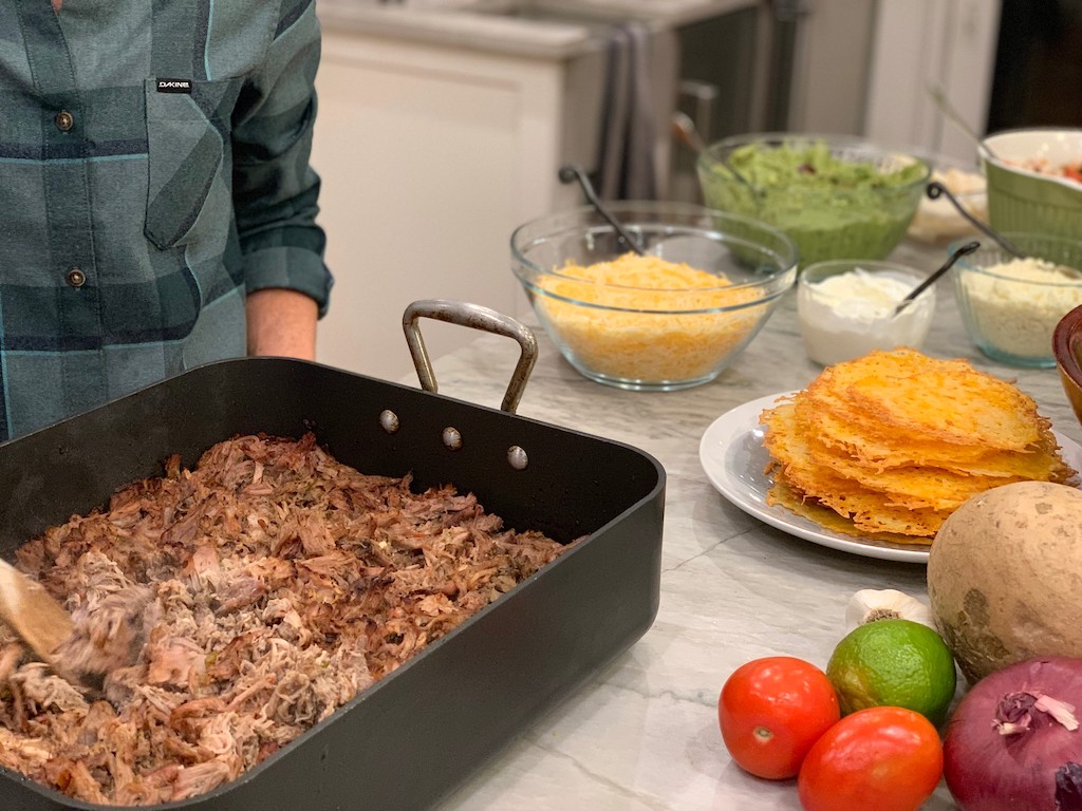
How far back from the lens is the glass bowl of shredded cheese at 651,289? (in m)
1.686m
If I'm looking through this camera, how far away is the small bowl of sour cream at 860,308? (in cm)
173.1cm
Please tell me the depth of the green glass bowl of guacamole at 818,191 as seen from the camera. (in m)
1.950m
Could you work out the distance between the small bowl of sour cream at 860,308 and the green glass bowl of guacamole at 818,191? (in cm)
25.4cm
